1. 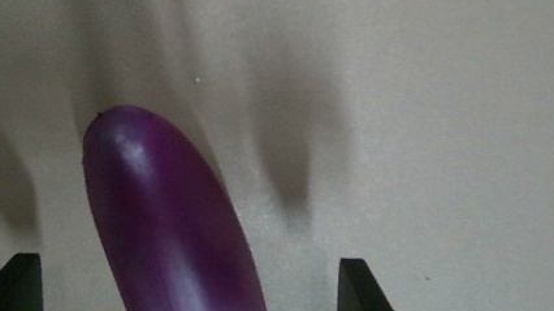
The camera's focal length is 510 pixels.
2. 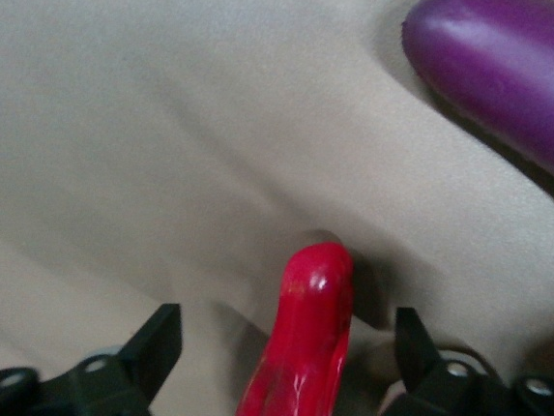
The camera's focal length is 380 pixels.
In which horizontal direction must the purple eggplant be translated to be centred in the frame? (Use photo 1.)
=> right
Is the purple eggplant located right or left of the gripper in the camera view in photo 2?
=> right
